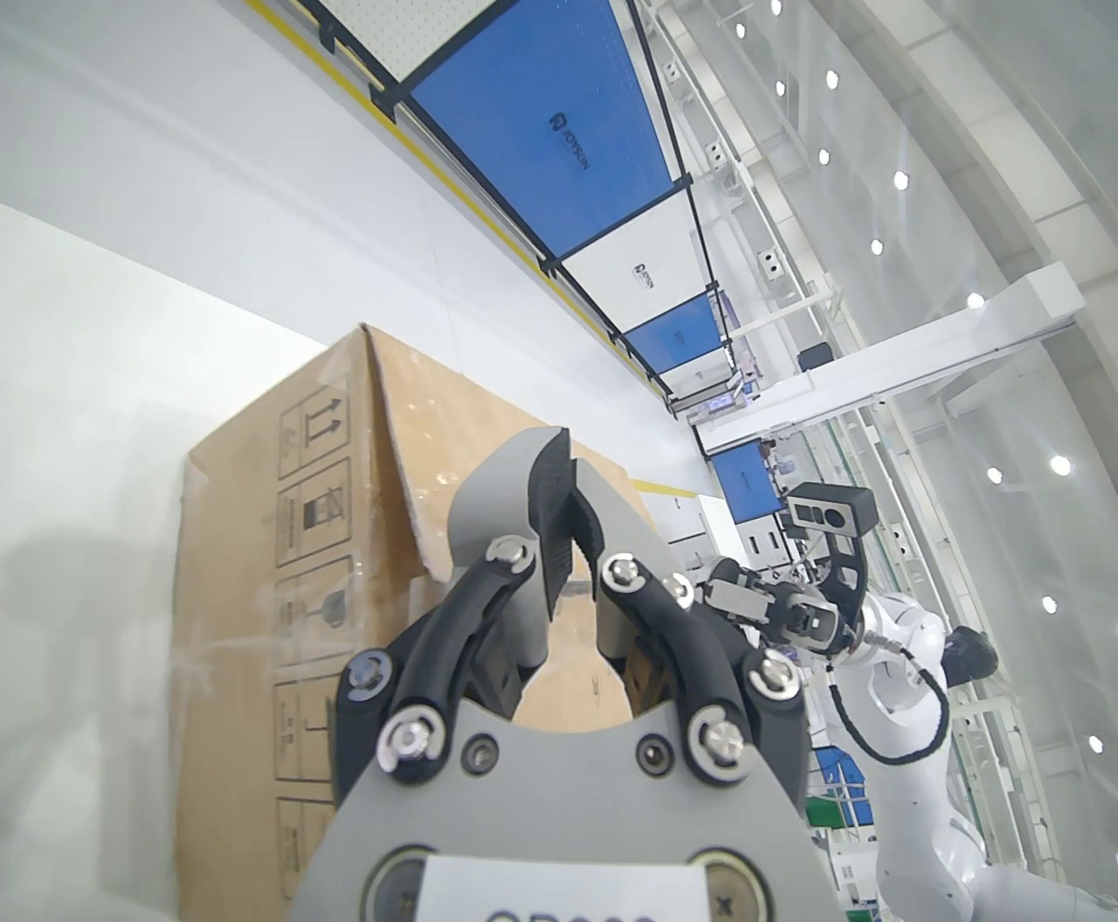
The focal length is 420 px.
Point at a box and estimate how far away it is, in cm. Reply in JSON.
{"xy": [261, 558], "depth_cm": 17.1}
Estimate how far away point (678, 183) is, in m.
2.63
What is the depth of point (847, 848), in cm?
446.1
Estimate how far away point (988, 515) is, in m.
5.59
